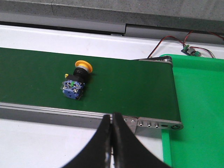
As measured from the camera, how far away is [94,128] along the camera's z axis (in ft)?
1.19

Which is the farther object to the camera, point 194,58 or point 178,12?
point 178,12

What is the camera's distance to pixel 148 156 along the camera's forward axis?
6.6cm

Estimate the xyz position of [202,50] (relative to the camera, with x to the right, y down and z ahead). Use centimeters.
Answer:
(28.3, -9.1, 53.4)

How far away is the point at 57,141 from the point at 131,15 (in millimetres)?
382

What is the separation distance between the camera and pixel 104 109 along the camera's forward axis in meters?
0.32

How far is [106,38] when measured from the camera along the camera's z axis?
55.9cm

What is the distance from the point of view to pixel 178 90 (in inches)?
17.02

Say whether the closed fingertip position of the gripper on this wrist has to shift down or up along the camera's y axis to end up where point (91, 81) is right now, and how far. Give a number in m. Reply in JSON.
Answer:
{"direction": "up", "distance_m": 0.029}

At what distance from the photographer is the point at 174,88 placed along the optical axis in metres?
0.35

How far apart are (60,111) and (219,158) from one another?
0.31 metres

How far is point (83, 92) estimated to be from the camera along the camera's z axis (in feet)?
1.12

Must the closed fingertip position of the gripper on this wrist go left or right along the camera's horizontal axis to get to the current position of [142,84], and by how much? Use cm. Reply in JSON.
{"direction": "right", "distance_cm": 6.3}

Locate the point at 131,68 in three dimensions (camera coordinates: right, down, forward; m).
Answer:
(0.047, -0.025, 0.386)

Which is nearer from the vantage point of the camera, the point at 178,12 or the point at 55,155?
the point at 55,155

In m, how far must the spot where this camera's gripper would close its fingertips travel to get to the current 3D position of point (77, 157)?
0.05

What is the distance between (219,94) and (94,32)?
0.41 meters

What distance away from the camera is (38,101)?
32.4 cm

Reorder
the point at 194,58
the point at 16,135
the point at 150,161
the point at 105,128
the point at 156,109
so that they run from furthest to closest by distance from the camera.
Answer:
the point at 194,58 > the point at 16,135 > the point at 156,109 > the point at 105,128 > the point at 150,161

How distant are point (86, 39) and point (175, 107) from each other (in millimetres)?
352

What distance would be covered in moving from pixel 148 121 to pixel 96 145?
249mm

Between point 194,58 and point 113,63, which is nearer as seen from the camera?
point 113,63

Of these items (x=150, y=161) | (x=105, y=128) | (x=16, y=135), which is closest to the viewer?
(x=150, y=161)

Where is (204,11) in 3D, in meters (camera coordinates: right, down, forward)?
(0.273, -0.200, 0.507)

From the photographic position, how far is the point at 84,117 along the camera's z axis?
0.32 meters

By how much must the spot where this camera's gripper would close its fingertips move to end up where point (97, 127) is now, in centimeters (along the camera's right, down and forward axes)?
(-3.2, 6.6, 24.3)

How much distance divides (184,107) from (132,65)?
0.15 meters
